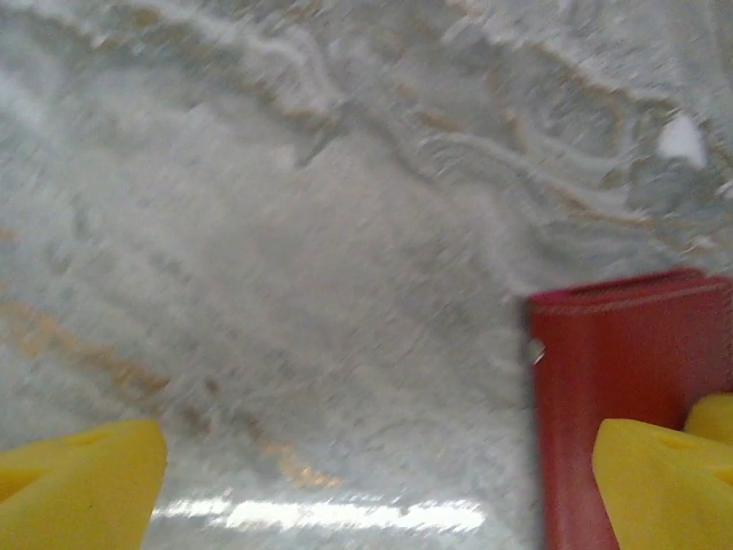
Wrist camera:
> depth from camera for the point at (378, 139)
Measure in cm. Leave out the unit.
12.7
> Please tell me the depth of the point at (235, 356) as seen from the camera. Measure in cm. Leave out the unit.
11.8
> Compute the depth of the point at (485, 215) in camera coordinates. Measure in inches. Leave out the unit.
5.4
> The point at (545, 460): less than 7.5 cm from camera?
no
